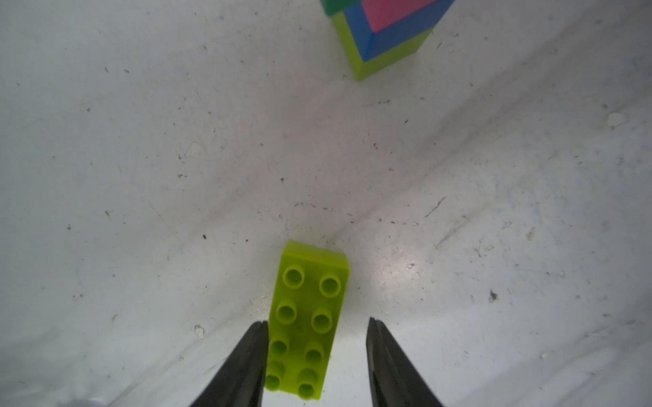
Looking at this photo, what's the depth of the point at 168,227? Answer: About 5 inches from the camera.
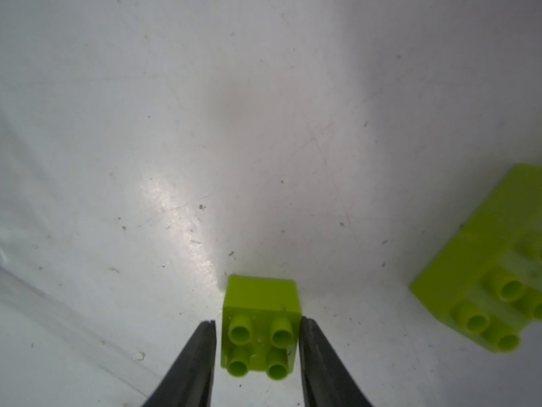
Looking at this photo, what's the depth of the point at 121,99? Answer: About 3 inches from the camera.
